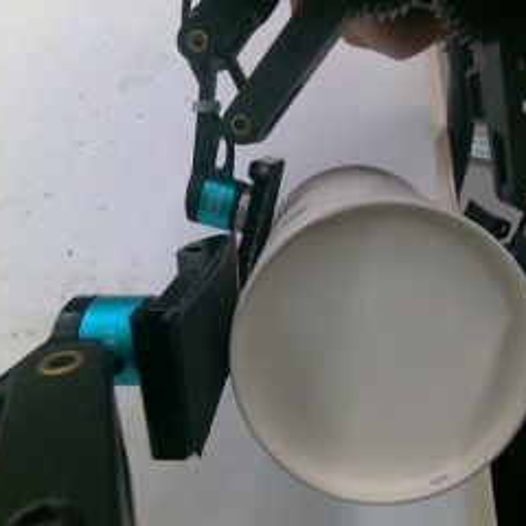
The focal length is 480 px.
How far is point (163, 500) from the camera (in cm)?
18.5
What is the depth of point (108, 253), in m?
0.247
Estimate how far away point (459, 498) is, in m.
0.198
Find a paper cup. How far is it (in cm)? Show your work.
Pixel: (386, 336)
Opposite edges: (302, 479), (460, 216)
Size in pixels = √((460 − 302)² + (479 − 216)²) = 307 px
Physical size ≈ 5.5 cm
Depth = focal length × physical size / size in pixels = 480 × 5.5 / 307 = 8.6 cm
